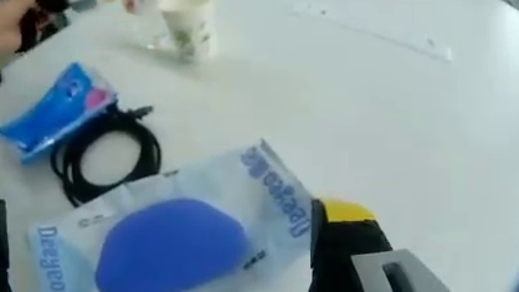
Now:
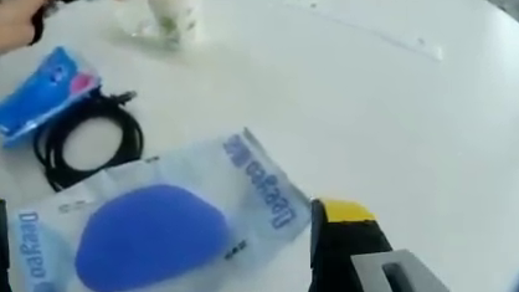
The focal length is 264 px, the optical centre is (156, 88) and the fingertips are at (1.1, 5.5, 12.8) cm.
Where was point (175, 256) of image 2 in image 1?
[195, 268]
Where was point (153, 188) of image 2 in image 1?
[172, 201]
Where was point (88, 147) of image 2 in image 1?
[106, 161]
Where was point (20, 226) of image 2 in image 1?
[39, 241]
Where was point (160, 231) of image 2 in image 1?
[180, 244]
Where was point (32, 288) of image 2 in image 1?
out of view
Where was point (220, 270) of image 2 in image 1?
[239, 280]
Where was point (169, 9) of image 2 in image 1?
[183, 22]
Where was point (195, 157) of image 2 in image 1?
[213, 169]
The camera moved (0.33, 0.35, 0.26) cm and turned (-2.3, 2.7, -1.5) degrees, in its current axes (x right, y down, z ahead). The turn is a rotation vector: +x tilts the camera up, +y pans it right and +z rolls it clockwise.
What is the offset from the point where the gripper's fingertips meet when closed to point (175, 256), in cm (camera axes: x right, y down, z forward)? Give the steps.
Match in image 1: (195, 268)
Lens distortion: too large to triangulate
Depth ≈ 14.7 cm
Right of the camera ≈ 1.2 cm
Down from the camera ≈ 11.0 cm
From the fingertips = (right, down, depth) - fingertips = (1.2, 11.0, 14.7) - (1.1, 5.5, 12.8) = (0.1, 5.5, 1.9) cm
Would the fingertips close on that exact spot? no
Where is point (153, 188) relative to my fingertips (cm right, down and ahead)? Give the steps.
Match in image 1: (172, 201)
Lens distortion: small
Corrected for the turn = (172, 201) rotated by (2.3, -2.7, 1.5) degrees = (157, 189)
Shift in x = 157 - 153 = 4 px, too small to triangulate
Depth ≈ 19.0 cm
Right of the camera ≈ -0.3 cm
Down from the camera ≈ 7.6 cm
From the fingertips = (right, down, depth) - fingertips = (-0.3, 7.6, 19.0) - (1.1, 5.5, 12.8) = (-1.4, 2.1, 6.2) cm
Would the fingertips close on that exact spot? no
